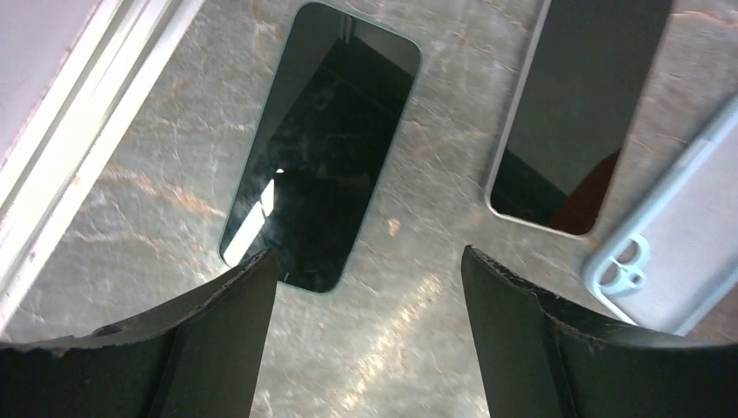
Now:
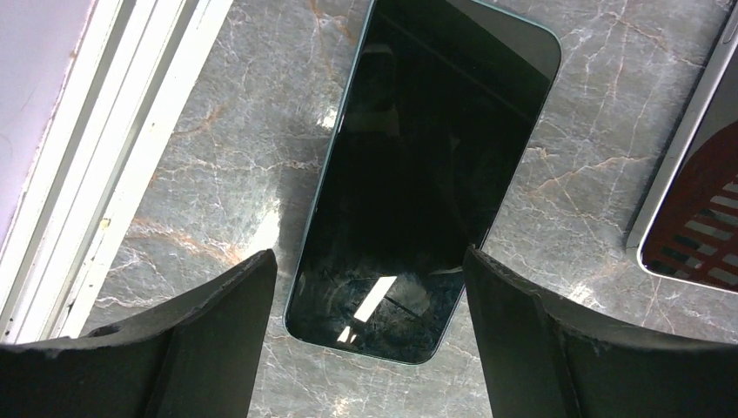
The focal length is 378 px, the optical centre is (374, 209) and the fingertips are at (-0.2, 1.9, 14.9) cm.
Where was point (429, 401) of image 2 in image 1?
[340, 333]
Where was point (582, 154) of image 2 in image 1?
[445, 128]
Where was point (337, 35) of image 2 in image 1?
[271, 36]
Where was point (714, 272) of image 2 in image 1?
[544, 217]
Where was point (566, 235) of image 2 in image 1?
[440, 189]
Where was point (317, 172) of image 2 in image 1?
[252, 133]
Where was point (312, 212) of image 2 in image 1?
[245, 164]
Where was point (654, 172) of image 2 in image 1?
[497, 144]
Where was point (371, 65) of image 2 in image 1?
[292, 56]
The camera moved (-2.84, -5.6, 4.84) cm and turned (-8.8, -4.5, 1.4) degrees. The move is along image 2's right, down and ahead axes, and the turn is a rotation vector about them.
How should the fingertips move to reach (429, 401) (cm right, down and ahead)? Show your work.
Same point in image 1: (340, 333)
Lens distortion: small
Corrected for the turn = (340, 333) rotated by (8.8, 4.5, -1.4) degrees = (373, 271)
Disparity in y = 271 - 401 = -130 px
Pixels from centre = 271 - 209 = 62 px
Depth = (focal length * move down - pixels from centre * move ahead) / disparity = (378 * (-5.6) - 62 * 4.84) / (-130) = (-2116.8 - 300.08) / (-130) = -2416.88 / (-130) = 18.6 cm
Right of the camera = (x - centre x) * depth / focal length = (429 - 374) * 18.6 / 378 = 2.7 cm
Down from the camera = (y - centre y) * depth / focal length = (401 - 209) * 18.6 / 378 = 9.4 cm
From the fingertips = (right, down, depth) - fingertips = (2.7, 9.4, 18.6) - (-0.2, 1.9, 14.9) = (2.9, 7.5, 3.7) cm
Would the fingertips close on that exact spot? no
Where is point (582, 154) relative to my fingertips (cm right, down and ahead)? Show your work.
Same point in image 1: (445, 128)
Lens distortion: small
Corrected for the turn = (445, 128) rotated by (8.8, 4.5, -1.4) degrees = (478, 60)
Disparity in x = 478 - 582 = -104 px
Pixels from centre = 478 - 374 = 104 px
Depth = (focal length * move right - pixels from centre * move ahead) / disparity = (378 * (-2.84) - 104 * 4.84) / (-104) = (-1073.52 - 503.36) / (-104) = -1576.88 / (-104) = 15.2 cm
Right of the camera = (x - centre x) * depth / focal length = (582 - 374) * 15.2 / 378 = 8.4 cm
Down from the camera = (y - centre y) * depth / focal length = (154 - 209) * 15.2 / 378 = -2.2 cm
From the fingertips = (right, down, depth) - fingertips = (8.4, -2.2, 15.2) - (-0.2, 1.9, 14.9) = (8.6, -4.1, 0.3) cm
Would the fingertips close on that exact spot? no
